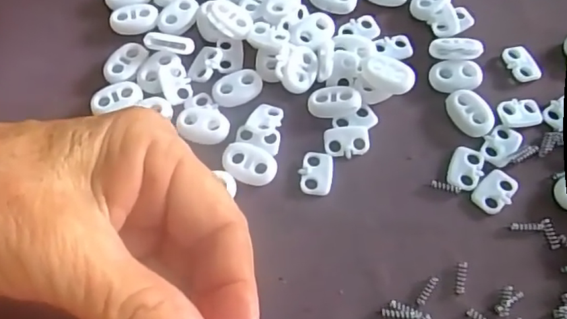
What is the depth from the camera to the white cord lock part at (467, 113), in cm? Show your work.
Edges: (450, 93), (489, 132)
Physical span across the view ≈ 2.3 cm
Span in the image = √((489 − 450)² + (132 − 93)²) = 55 px
Focal length ≈ 530 px
Depth = focal length × physical span ÷ span in the image = 530 × 2.3 ÷ 55 = 22.2 cm
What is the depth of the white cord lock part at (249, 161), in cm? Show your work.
Edges: (221, 164), (277, 164)
Physical span across the view ≈ 2.3 cm
Span in the image = 277 − 221 = 56 px
Depth = focal length × physical span ÷ span in the image = 530 × 2.3 ÷ 56 = 21.8 cm
